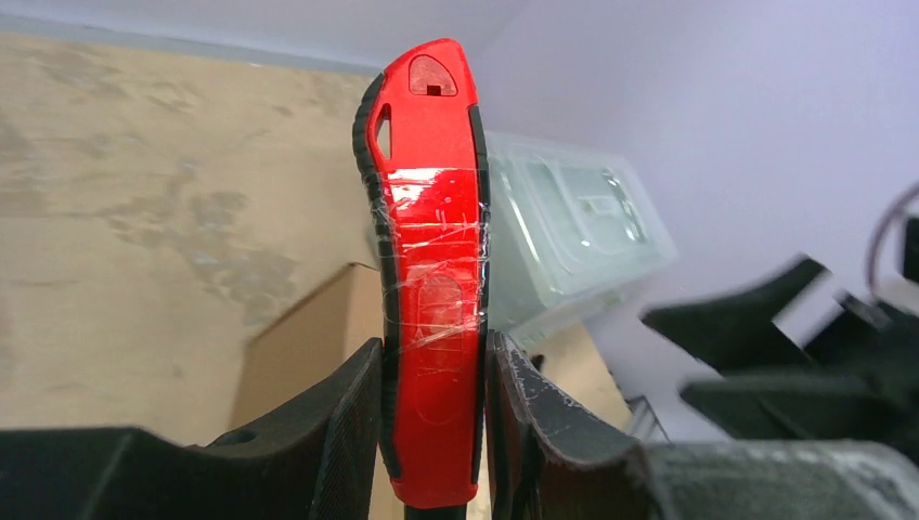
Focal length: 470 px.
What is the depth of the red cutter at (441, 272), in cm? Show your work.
Actual size ≈ 3.0 cm
Edges: (382, 278), (485, 269)
Size in the image = √((485 - 382)² + (278 - 269)²) = 103 px
Distance = focal length × actual size / size in the image = 470 × 3.0 / 103 = 13.7 cm
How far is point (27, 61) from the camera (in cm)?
39.8
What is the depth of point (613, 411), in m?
0.80
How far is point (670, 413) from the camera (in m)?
0.85
